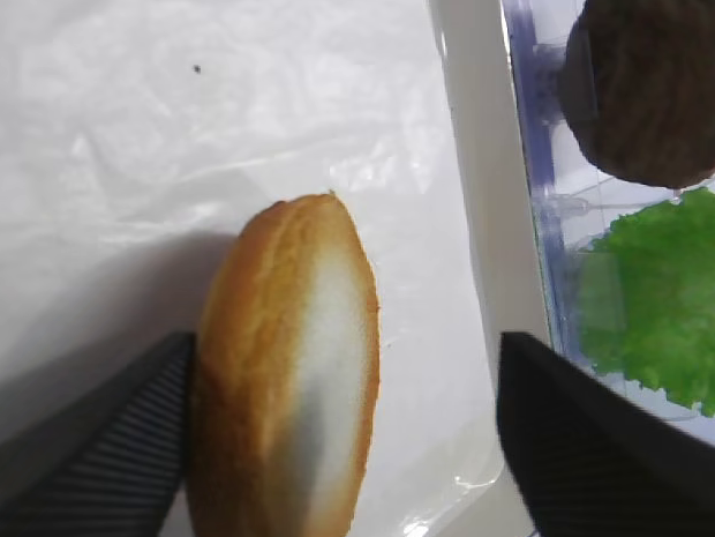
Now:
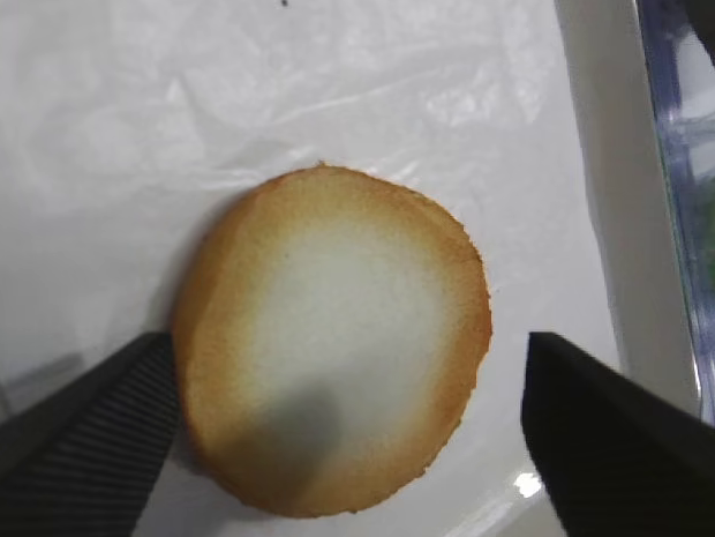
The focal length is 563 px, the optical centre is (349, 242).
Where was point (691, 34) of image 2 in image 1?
[563, 122]
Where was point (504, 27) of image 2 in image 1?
[401, 106]
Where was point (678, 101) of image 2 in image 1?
[552, 178]
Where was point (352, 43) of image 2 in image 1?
[260, 111]
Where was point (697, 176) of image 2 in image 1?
[567, 245]
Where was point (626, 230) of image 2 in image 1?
[505, 292]
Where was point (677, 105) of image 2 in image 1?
[551, 182]
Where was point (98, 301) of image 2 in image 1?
out of view
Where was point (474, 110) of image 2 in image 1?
[372, 178]
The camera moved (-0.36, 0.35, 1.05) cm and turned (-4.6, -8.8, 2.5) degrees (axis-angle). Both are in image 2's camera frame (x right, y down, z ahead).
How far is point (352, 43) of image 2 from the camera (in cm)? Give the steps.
In image 1: (260, 111)
Lens distortion: small
With the camera's turn undone = (260, 111) rotated by (4.6, 8.8, -2.5) degrees = (340, 67)
Disparity in y = 67 - 43 = 24 px
Pixels from centre = 67 - 242 = -175 px
Depth = (focal length * move down - pixels from centre * move ahead) / disparity = (563 * 0.35 - (-175) * 1.05) / 24 = (197.05 - (-183.75)) / 24 = 380.8 / 24 = 15.9 cm
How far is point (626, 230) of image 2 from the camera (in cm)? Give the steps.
In image 1: (505, 292)
Lens distortion: small
With the camera's turn undone = (505, 292) rotated by (4.6, 8.8, -2.5) degrees = (604, 239)
Disparity in x = 604 - 626 = -22 px
Pixels from centre = 604 - 349 = 255 px
Depth = (focal length * move right - pixels from centre * move ahead) / disparity = (563 * (-0.36) - 255 * 1.05) / (-22) = (-202.68 - 267.75) / (-22) = -470.43 / (-22) = 21.4 cm
